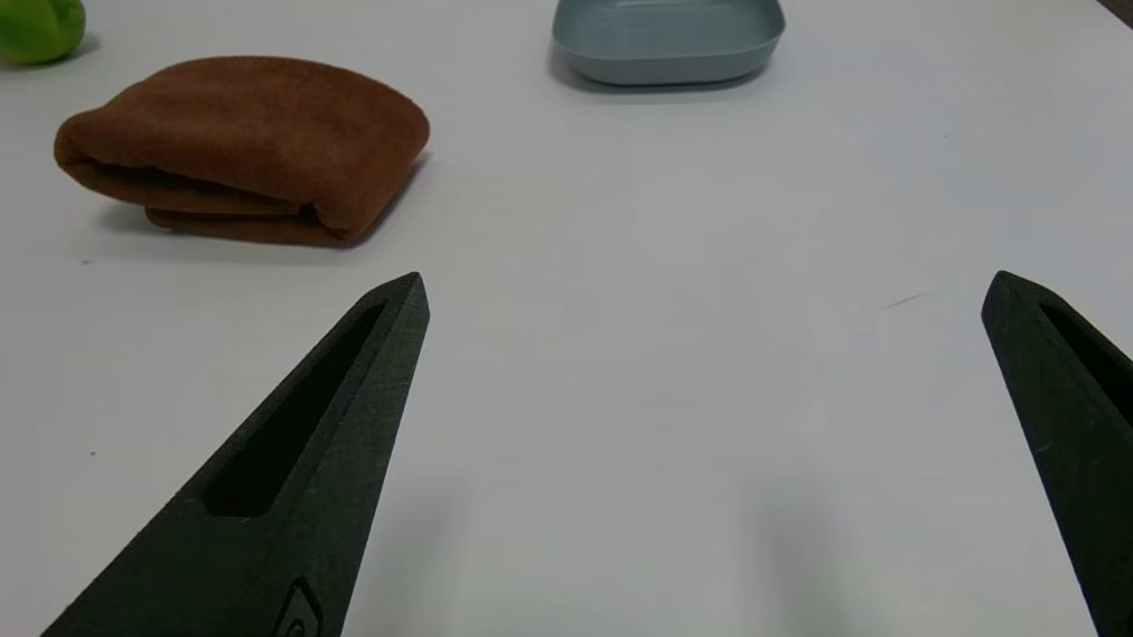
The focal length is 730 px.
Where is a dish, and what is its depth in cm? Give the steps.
Pixel: (668, 26)
Edges: (551, 30), (784, 30)
Apparent span = 784 − 551 = 233 px
Physical span ≈ 14.0 cm
Distance = focal length × physical span ÷ apparent span = 730 × 14.0 ÷ 233 = 43.9 cm
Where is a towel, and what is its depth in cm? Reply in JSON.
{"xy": [243, 143], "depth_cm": 28.5}
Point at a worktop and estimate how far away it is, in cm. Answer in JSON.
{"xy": [702, 402], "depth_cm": 24.3}
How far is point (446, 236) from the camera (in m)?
0.314
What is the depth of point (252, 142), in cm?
28.6
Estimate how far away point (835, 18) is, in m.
0.477
